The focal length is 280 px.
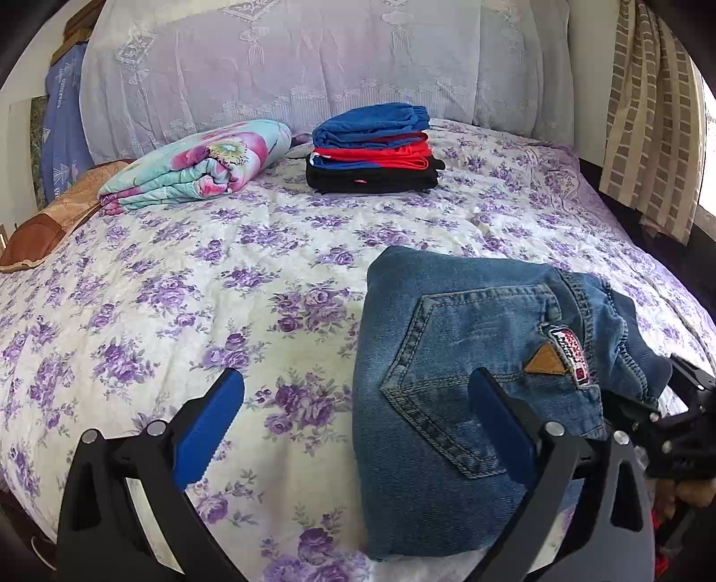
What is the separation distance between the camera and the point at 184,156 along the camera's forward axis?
1.388ft

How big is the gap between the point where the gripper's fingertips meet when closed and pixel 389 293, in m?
0.051

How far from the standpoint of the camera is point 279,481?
4.66 inches

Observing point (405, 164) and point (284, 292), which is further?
point (405, 164)

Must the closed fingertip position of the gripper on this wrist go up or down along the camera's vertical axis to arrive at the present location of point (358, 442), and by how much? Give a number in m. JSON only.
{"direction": "down", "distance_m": 0.031}

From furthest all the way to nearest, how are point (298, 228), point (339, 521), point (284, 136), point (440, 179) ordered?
point (284, 136) → point (440, 179) → point (298, 228) → point (339, 521)

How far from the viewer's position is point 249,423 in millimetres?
147

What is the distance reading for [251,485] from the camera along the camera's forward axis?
11.4 centimetres

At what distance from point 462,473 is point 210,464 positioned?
132 mm

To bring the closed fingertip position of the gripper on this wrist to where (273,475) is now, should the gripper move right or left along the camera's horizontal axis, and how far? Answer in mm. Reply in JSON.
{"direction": "left", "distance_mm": 44}

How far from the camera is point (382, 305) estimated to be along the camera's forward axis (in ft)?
0.519

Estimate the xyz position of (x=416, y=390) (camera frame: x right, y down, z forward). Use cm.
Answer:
(2.8, 4.4, 12.1)

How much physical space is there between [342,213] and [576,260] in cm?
38.3

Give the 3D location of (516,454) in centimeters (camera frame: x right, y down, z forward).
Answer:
(5.0, 4.9, 6.4)

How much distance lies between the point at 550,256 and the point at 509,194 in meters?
0.304

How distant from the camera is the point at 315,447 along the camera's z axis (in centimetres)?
13.6

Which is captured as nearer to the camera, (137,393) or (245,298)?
(137,393)

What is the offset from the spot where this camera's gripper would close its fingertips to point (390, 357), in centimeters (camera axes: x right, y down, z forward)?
(1.8, -0.3, 0.6)

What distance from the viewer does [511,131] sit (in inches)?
27.49

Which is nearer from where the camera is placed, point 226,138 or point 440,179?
point 226,138

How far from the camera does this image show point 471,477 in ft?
0.273

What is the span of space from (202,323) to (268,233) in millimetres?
172

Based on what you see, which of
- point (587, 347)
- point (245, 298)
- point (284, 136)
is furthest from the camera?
point (284, 136)

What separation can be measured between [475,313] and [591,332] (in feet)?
0.281

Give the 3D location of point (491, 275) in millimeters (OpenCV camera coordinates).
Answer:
(87, -12, 162)

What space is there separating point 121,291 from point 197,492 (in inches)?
9.36

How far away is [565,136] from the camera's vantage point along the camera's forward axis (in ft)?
2.172
